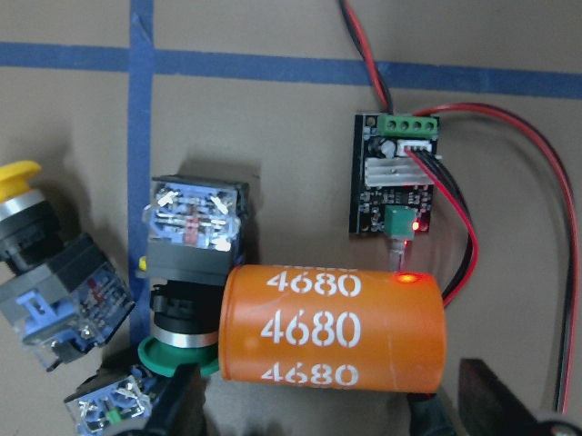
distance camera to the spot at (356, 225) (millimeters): 180
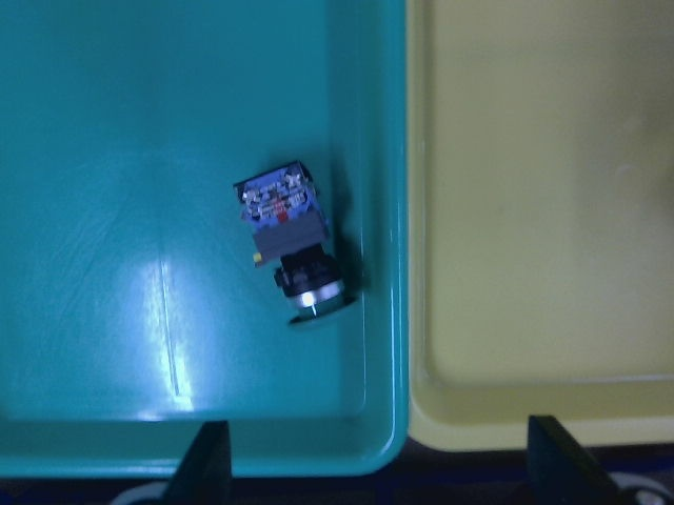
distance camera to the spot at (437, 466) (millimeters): 286
